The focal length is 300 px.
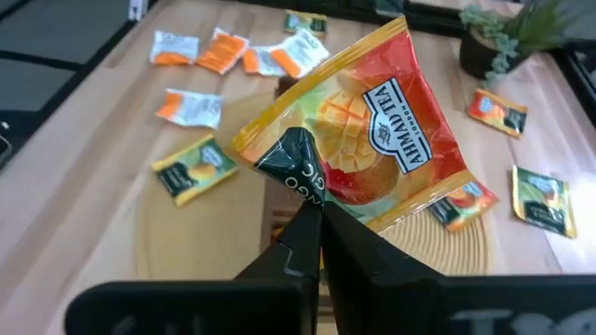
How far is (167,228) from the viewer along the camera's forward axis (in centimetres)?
29.7

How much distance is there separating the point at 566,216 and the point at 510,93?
0.710 feet

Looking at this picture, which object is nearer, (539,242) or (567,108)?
(539,242)

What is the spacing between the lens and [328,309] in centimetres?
26.2

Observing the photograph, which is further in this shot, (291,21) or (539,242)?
(291,21)

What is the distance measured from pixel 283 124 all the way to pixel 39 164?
1.174ft

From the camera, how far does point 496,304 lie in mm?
35

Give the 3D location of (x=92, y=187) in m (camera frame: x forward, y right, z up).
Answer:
(0.318, -0.215, -0.022)

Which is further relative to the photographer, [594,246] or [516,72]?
[516,72]

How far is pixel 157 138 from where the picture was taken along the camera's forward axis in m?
0.36

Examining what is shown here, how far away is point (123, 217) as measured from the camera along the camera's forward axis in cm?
30.1

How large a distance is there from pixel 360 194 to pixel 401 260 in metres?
0.05

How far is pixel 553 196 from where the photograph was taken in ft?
1.16

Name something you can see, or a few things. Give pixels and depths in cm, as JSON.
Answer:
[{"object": "sachet", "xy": [358, 135], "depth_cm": 10.8}]

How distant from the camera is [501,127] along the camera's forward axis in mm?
416

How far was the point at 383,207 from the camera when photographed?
113 mm

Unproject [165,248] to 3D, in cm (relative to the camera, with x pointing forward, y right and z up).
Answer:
(28.5, -12.4, -7.7)

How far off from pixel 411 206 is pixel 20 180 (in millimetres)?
391
